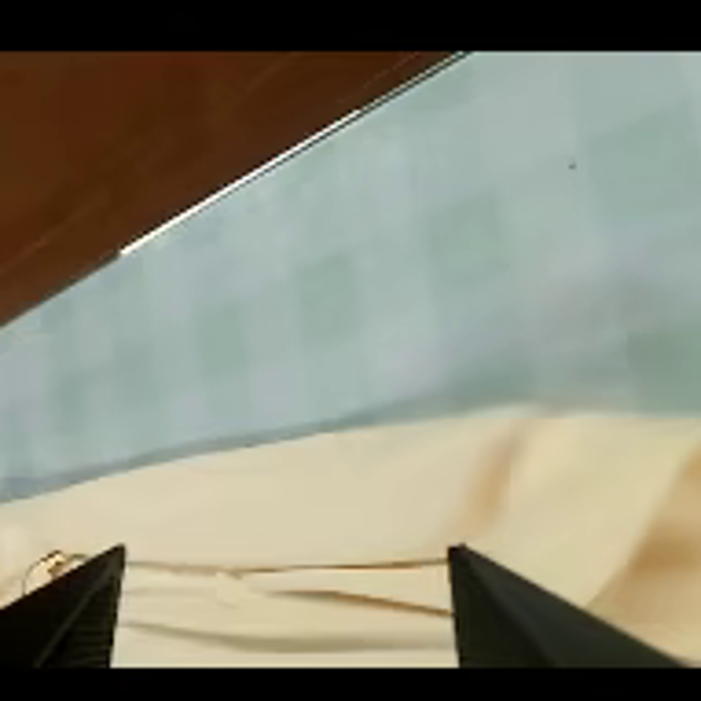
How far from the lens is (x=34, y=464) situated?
22.92 inches

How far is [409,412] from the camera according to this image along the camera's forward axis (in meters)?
0.384

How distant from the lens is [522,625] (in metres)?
0.153

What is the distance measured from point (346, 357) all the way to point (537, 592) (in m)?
0.248

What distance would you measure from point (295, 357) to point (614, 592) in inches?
7.41

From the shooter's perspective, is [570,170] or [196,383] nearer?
[570,170]

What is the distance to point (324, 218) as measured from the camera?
1.373ft

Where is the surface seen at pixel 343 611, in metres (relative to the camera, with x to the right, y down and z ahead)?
(-0.003, 0.125, 0.396)

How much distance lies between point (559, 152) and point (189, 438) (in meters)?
0.254

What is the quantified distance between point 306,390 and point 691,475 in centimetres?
18.6

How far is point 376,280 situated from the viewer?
398 mm

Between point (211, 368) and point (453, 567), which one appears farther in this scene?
point (211, 368)

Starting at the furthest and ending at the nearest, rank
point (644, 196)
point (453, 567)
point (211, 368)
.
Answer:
point (211, 368), point (644, 196), point (453, 567)

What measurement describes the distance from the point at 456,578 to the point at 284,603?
25.0 centimetres

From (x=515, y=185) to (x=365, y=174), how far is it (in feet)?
0.260

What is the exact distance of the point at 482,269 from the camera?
363 mm

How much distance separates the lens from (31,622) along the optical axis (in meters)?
0.141

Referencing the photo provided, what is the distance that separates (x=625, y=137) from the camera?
328mm

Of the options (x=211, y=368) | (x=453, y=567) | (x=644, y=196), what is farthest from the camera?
(x=211, y=368)

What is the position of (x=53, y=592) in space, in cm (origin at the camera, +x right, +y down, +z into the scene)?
(-5.7, 4.7, 15.6)

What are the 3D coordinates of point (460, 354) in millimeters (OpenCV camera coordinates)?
(47, 2, 369)

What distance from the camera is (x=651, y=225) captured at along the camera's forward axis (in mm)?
321
